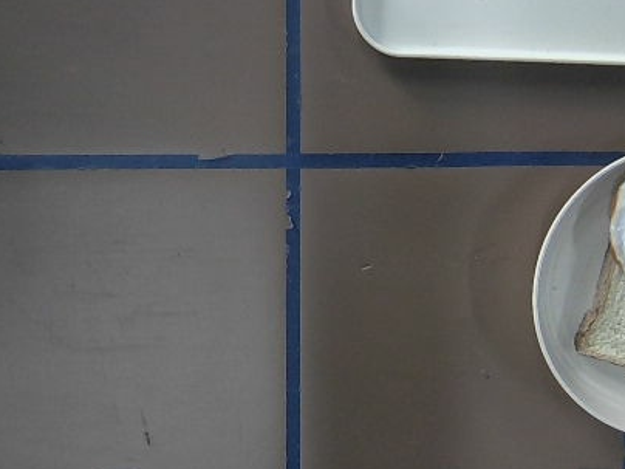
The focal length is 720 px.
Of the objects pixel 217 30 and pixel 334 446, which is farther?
pixel 334 446

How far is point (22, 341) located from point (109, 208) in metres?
0.111

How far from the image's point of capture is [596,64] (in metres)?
0.487

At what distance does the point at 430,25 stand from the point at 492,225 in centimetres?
14.1

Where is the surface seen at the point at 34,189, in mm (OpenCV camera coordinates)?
(-188, -30, 481)

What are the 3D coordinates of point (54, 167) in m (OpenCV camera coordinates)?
(-0.174, -0.045, 0.480)

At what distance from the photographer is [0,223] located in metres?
0.482

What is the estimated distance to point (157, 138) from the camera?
18.94 inches

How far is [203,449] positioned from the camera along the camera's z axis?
503 mm

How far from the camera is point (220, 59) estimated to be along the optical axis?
0.478m

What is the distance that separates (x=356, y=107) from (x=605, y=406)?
0.263 metres

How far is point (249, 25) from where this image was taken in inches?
18.75

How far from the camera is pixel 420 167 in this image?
0.490 m

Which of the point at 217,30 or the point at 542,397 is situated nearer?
the point at 217,30

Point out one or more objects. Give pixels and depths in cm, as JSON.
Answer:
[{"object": "plate", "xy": [562, 308], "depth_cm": 49.5}]

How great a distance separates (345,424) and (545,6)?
31.5 cm

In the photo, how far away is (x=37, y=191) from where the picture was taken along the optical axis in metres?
0.481
